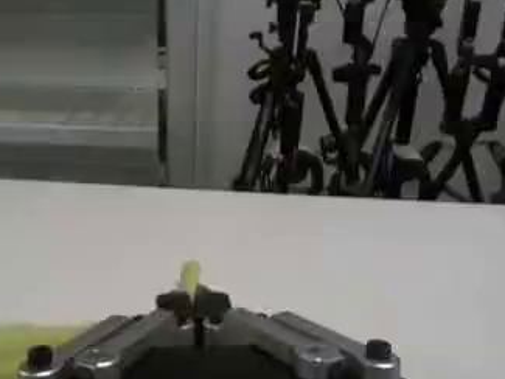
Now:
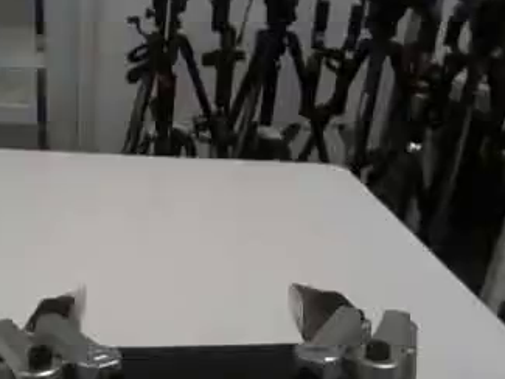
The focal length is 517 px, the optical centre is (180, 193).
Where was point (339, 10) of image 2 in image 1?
[492, 10]
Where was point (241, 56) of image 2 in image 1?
[376, 70]
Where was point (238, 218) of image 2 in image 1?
[402, 277]
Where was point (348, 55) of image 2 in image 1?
[503, 62]
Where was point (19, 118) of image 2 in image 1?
[140, 142]
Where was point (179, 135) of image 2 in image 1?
[305, 157]
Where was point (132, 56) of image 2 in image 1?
[253, 73]
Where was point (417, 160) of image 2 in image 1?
out of view
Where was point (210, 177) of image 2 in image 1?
[359, 221]
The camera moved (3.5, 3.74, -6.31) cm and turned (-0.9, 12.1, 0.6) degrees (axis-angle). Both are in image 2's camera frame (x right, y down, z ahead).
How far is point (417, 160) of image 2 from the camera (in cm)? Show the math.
Same point in image 1: out of view, so can't triangulate
Estimated depth ≈ 117.0 cm
